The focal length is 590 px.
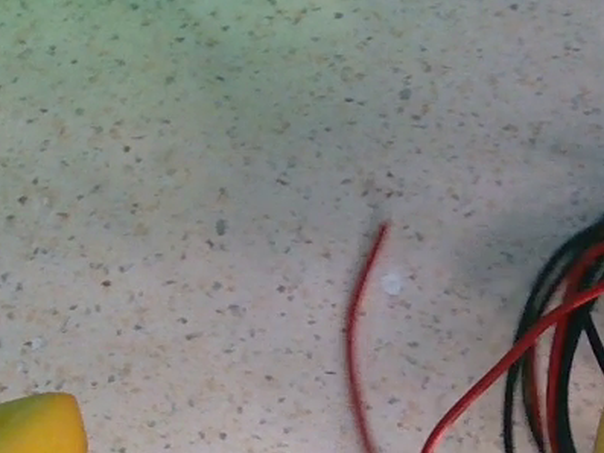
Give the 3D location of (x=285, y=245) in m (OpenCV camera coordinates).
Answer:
(-0.006, 0.007, 0.207)

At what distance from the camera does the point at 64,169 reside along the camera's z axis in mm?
198

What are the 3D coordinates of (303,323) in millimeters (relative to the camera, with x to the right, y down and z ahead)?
(1, 33, 204)

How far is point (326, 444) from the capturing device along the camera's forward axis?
0.200m

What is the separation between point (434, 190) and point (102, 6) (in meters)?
0.135

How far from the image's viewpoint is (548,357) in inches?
8.53

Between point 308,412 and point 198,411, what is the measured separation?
0.036 m

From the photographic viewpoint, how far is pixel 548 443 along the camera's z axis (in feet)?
0.694

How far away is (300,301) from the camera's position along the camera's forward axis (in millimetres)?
205

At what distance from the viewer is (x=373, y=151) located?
21.6 centimetres

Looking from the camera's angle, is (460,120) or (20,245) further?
(460,120)

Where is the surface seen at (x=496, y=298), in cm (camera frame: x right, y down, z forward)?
(7.2, 2.7, 21.6)

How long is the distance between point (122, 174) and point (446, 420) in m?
0.138

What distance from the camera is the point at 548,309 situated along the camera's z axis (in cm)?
21.9

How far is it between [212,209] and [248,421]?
0.072 m

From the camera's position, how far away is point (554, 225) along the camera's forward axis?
0.736 feet

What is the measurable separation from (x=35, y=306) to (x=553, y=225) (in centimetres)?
18.6

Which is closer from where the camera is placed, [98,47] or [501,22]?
[98,47]

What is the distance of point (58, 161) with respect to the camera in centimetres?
19.8

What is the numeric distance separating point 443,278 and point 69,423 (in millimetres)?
150
